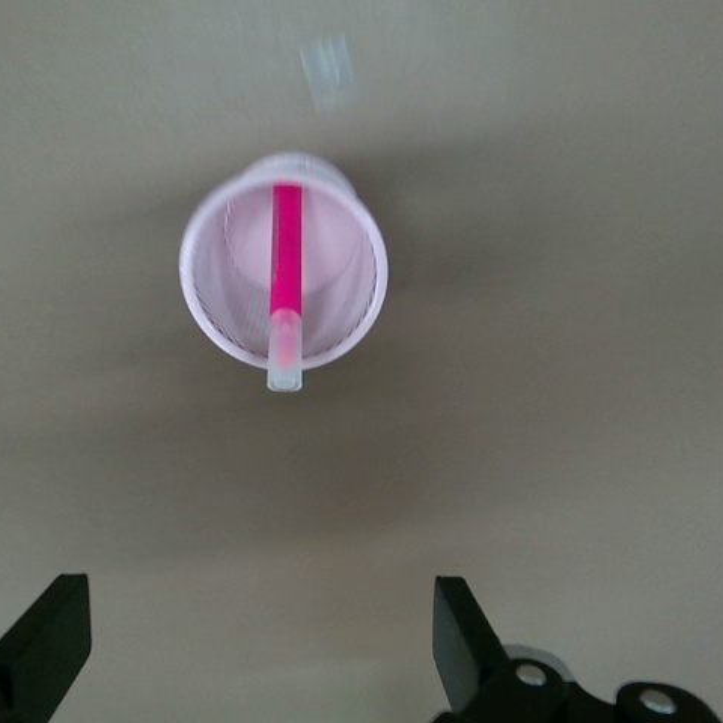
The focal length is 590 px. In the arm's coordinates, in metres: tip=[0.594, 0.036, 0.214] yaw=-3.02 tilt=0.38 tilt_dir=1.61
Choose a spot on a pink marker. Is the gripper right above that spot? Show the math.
Pink marker: pixel (285, 365)
Where the gripper would land: (285, 393)
Offset right in the picture ≈ 0.000 m
Offset up in the picture ≈ 0.013 m
Picture right, in the arm's axes = (cos(yaw), sin(yaw)) = (cos(-3.02), sin(-3.02)) = (-0.993, -0.121)
Picture up, in the arm's axes = (-sin(yaw), cos(yaw)) = (0.121, -0.993)
Move = offset right × picture right + offset up × picture up = 0.000 × (-0.993, -0.121) + 0.013 × (0.121, -0.993) = (0.002, -0.013) m
Target = tip + move = (0.594, 0.036) + (0.002, -0.013) = (0.596, 0.023) m
Distance to move = √(0.002² + (-0.013)²) = 0.013 m
Lined up (within 0.02 m)? 0.013 < 0.02, so yes
